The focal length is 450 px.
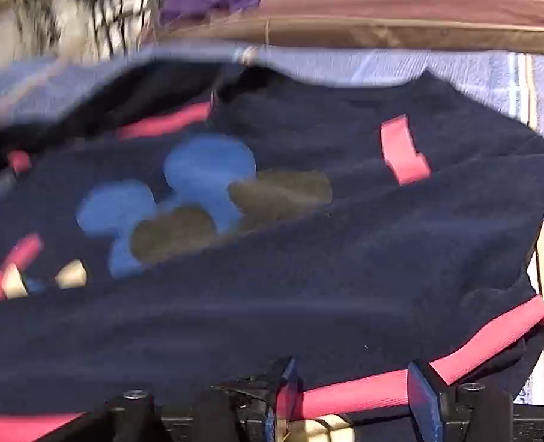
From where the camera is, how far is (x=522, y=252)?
19.9cm

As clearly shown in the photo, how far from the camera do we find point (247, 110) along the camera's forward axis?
373mm

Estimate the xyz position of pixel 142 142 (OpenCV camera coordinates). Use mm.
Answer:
(-110, -66, 363)

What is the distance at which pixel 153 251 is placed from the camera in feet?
0.852

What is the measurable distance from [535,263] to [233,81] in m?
0.305

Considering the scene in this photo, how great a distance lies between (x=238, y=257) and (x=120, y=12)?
12.144ft

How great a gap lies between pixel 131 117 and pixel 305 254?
0.262 m

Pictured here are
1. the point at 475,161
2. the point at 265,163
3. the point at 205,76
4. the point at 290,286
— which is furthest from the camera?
the point at 205,76

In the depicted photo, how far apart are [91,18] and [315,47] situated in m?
3.176

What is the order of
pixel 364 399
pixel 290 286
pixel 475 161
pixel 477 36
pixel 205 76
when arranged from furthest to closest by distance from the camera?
pixel 477 36, pixel 205 76, pixel 475 161, pixel 290 286, pixel 364 399

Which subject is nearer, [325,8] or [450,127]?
[450,127]

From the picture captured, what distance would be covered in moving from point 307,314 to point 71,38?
3655mm

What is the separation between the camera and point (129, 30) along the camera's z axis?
10.664 feet

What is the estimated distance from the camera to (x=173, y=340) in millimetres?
201

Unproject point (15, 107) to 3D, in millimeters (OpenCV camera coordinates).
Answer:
(-357, -158, 529)

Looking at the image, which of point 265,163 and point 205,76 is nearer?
point 265,163

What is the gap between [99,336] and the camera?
0.209 m

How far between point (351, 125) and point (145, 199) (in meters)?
0.162

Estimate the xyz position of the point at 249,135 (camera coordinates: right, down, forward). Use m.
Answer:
(-0.019, -0.066, 0.344)

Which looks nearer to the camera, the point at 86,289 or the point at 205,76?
the point at 86,289

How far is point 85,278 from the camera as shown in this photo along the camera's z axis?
252 millimetres

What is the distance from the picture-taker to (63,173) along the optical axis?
1.174 feet

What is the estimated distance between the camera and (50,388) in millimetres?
184
